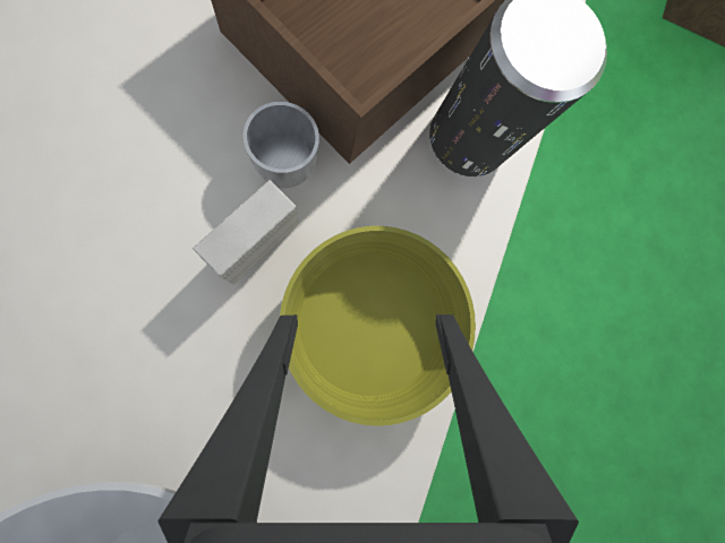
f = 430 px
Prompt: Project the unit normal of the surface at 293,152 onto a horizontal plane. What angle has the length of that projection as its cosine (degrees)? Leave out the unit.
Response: 90

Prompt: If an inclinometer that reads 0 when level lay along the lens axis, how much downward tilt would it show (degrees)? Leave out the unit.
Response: 80

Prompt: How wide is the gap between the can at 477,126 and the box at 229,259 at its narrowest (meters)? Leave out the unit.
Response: 0.120

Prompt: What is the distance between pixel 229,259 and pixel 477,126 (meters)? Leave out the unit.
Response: 0.175

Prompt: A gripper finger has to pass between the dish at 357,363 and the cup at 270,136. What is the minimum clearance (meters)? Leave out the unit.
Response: 0.050

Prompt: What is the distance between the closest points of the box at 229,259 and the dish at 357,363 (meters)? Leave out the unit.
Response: 0.026

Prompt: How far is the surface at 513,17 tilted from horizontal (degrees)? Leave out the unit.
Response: 0

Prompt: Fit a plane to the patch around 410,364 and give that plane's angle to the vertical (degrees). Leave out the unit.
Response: 90

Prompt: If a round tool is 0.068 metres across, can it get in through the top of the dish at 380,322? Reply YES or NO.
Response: YES.

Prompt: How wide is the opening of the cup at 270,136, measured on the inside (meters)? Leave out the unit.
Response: 0.044

